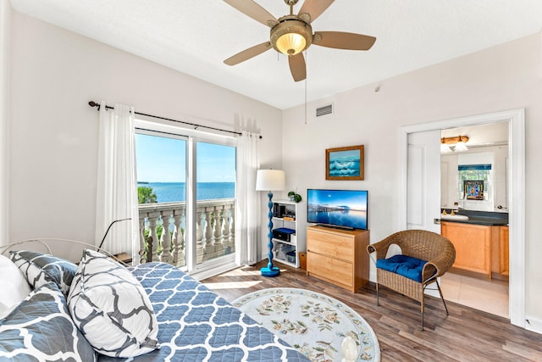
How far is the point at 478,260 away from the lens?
10.7ft

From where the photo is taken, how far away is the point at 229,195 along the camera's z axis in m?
3.66

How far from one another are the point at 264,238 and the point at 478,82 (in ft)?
11.4

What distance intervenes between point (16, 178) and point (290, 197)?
3.14m

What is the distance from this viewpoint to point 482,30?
209 cm

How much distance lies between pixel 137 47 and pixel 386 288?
13.1 ft

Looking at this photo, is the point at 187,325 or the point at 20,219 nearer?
the point at 187,325

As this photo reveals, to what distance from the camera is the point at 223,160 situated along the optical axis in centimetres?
357

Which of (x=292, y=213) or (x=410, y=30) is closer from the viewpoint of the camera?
(x=410, y=30)

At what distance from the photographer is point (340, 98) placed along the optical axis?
351cm

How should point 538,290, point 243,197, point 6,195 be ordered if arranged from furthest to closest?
point 243,197
point 538,290
point 6,195

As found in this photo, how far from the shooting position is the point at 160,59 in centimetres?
263

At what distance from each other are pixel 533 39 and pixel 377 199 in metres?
2.11

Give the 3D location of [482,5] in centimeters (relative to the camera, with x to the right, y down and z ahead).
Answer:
(164, -136, 179)

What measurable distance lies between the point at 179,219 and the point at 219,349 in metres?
2.32

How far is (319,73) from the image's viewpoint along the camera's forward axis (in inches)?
114

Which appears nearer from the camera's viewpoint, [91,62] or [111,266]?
[111,266]

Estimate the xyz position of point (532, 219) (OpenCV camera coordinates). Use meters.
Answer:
(2.45, 0.36, 2.16)

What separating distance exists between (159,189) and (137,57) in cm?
153

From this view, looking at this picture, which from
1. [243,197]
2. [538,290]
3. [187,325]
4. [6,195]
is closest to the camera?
[187,325]

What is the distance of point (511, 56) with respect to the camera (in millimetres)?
2254

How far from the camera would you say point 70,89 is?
83.5 inches

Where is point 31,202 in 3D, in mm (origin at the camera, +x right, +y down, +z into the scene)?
(-2007, 178, 1931)
